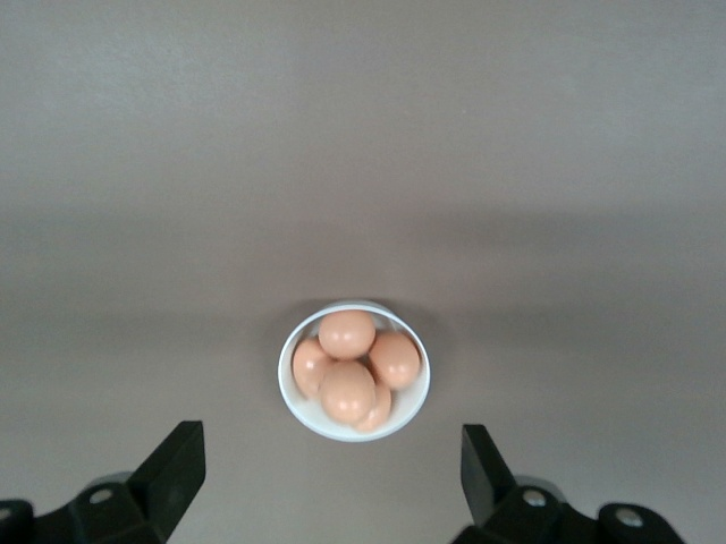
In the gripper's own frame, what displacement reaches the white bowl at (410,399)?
right 49 mm, then down 65 mm, then forward 187 mm
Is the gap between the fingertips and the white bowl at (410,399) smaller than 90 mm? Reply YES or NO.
NO
